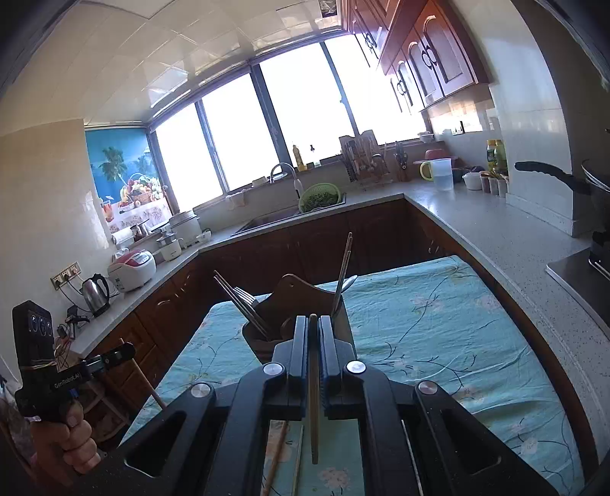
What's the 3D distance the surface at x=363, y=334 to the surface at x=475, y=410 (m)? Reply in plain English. The surface at x=363, y=334 and the surface at x=475, y=410 are 0.27 meters apart.
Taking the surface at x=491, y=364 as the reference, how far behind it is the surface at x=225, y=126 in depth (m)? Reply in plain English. Relative to the camera, the surface at x=225, y=126 is deeper than the surface at x=491, y=364 by 1.60 meters.
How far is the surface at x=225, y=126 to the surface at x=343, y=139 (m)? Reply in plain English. The Euclidean distance from the surface at x=225, y=126 to the surface at x=343, y=139 measures 1.14 meters.
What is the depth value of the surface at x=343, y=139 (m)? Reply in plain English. The surface at x=343, y=139 lies at roughly 1.60 meters from the camera.
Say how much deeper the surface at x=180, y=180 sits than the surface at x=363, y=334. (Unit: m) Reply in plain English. The depth of the surface at x=180, y=180 exceeds that of the surface at x=363, y=334 by 1.68 meters.
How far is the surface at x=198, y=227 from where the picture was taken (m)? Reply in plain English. The depth at the surface at x=198, y=227 is 1.88 meters.
